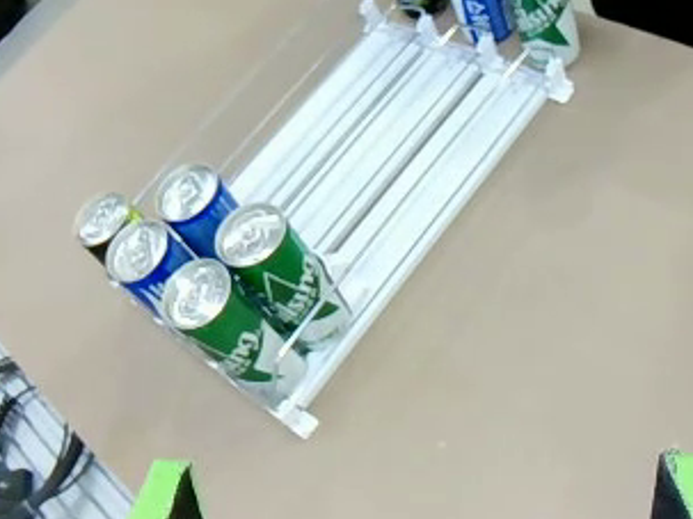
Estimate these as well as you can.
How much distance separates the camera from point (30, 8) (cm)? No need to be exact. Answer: 292 centimeters
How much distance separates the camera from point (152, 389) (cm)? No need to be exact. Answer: 70 centimeters
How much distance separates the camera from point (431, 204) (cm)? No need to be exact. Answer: 69 centimeters
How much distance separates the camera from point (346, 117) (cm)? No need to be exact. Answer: 78 centimeters
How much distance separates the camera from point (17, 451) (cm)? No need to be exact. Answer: 91 centimeters
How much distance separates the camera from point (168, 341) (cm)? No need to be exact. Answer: 72 centimeters
